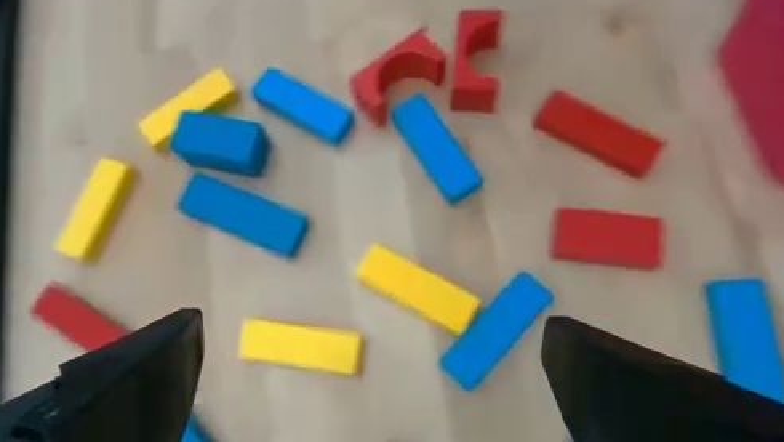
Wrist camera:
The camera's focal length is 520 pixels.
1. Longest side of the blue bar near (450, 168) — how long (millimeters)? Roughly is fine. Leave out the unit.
79
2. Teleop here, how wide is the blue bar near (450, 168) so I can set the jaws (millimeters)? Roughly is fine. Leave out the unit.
27
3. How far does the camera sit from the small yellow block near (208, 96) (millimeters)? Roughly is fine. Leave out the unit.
379
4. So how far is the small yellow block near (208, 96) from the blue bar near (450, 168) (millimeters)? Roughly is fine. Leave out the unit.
183
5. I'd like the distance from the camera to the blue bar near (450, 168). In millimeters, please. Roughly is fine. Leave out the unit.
336
